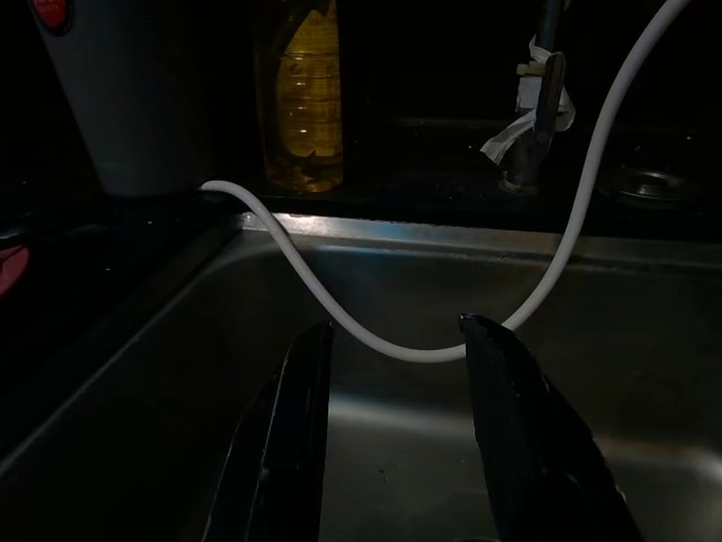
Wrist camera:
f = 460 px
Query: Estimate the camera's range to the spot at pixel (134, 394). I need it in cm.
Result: 28.5 cm
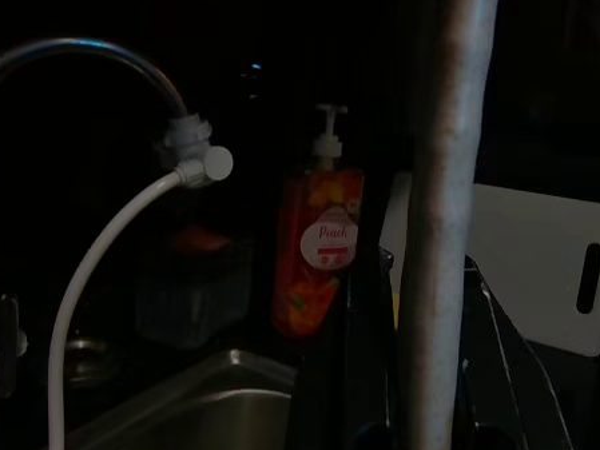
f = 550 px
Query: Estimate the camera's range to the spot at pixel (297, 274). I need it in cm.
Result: 61.6 cm
